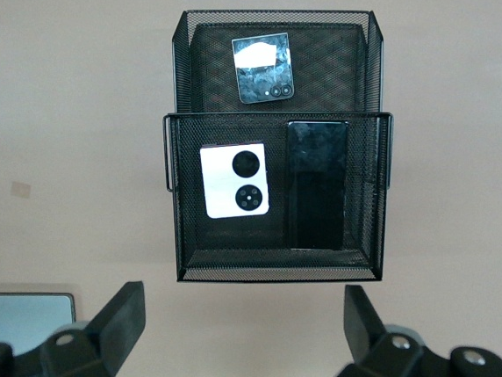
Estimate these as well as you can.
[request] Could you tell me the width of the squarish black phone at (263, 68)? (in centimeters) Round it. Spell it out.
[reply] Seven centimetres.
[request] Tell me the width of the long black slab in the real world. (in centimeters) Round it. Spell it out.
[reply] Seven centimetres.
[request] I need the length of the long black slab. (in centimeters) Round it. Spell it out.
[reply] Fifteen centimetres.
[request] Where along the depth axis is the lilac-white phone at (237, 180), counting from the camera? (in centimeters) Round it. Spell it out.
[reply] Forty centimetres.
